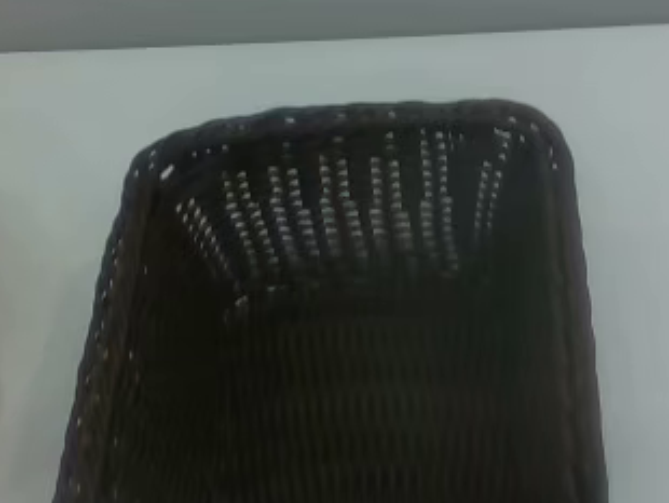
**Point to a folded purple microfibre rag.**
no folded purple microfibre rag in view

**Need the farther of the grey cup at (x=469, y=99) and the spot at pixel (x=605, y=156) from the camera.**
grey cup not visible

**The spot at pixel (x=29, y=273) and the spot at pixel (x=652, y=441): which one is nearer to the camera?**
the spot at pixel (x=652, y=441)

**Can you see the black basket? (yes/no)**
yes

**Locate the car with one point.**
not found

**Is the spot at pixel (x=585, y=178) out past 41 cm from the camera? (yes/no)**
yes

